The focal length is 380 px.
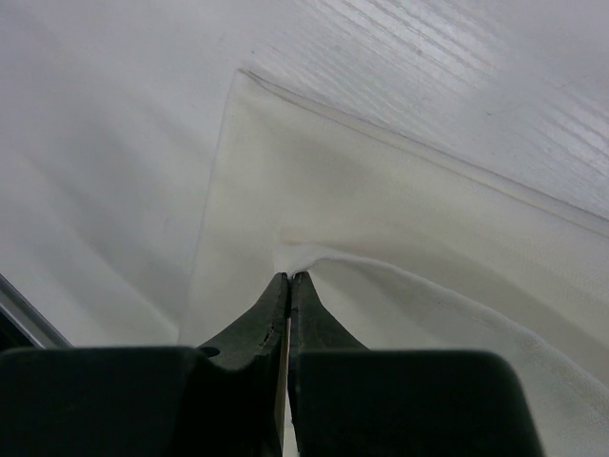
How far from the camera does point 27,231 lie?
1.028 ft

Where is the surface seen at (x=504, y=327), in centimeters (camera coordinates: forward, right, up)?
(16.3, 8.7, -4.2)

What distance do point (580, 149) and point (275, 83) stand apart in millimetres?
127

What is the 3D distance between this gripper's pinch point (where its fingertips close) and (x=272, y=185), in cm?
6.2

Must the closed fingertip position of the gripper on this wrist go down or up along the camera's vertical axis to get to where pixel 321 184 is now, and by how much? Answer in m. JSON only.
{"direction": "up", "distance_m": 0.042}

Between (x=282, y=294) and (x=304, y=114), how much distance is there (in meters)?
0.095

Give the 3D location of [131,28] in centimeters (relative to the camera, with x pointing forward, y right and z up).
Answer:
(20.3, -9.5, 11.1)

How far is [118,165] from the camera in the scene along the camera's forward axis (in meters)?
0.241

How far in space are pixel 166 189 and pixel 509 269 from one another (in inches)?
7.47

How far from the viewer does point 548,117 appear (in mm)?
134

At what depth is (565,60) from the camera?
127 mm

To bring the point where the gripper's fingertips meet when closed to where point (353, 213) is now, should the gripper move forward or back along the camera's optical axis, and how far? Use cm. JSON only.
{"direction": "forward", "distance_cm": 2.9}

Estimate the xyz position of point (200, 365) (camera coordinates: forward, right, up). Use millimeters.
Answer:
(35, -10, -13)

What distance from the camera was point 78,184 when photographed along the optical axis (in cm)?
26.5

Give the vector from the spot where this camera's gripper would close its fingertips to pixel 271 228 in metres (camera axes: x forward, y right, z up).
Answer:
(0.052, -0.013, 0.021)

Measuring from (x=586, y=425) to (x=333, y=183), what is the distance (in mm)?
152

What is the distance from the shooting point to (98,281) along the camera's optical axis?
291 millimetres

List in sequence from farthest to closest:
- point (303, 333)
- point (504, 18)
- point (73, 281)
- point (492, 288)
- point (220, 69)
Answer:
1. point (73, 281)
2. point (220, 69)
3. point (492, 288)
4. point (504, 18)
5. point (303, 333)

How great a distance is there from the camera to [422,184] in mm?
160

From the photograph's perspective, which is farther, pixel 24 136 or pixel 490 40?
pixel 24 136

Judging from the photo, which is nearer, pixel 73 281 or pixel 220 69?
pixel 220 69

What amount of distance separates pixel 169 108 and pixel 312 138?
89mm

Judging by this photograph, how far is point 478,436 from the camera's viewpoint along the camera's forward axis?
1.15 inches

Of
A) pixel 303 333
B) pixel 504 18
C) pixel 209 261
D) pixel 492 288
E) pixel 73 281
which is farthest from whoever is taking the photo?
pixel 73 281

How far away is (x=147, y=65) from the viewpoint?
0.206 meters

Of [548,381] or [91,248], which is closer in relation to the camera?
[548,381]

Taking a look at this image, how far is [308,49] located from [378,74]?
34 mm
